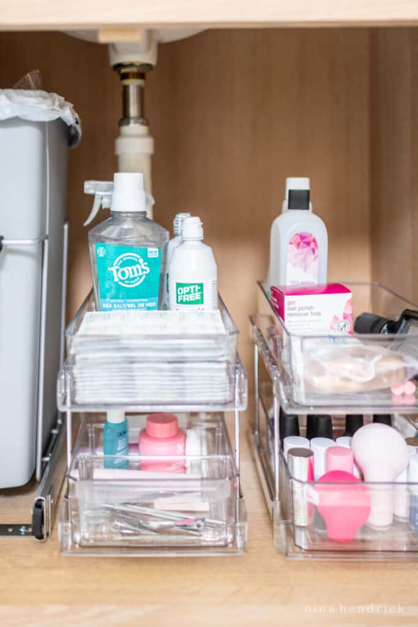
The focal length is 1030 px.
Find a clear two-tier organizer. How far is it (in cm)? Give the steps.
Position in the image: (155, 494)
Endpoints: (150, 554), (159, 338)
Apparent span = √((159 - 150)² + (554 - 338)²) = 216 px
Real span ≈ 26.4 cm
Depth = focal length × real span / apparent span = 1030 × 26.4 / 216 = 125.9 cm
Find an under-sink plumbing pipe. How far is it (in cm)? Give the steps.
Position in the image: (134, 125)
Endpoints: (130, 63), (149, 216)
Apparent span = √((149 - 130)² + (216 - 63)²) = 154 px
Real span ≈ 23.0 cm
Depth = focal length × real span / apparent span = 1030 × 23.0 / 154 = 153.8 cm
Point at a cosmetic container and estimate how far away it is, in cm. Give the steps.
Position in the image: (298, 244)
Endpoints: (297, 284), (299, 188)
Apparent span = √((299 - 297)² + (284 - 188)²) = 96 px
Real span ≈ 13.4 cm
Depth = focal length × real span / apparent span = 1030 × 13.4 / 96 = 143.8 cm
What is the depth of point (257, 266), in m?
1.757
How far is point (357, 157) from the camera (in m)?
1.738
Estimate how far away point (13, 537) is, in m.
1.318
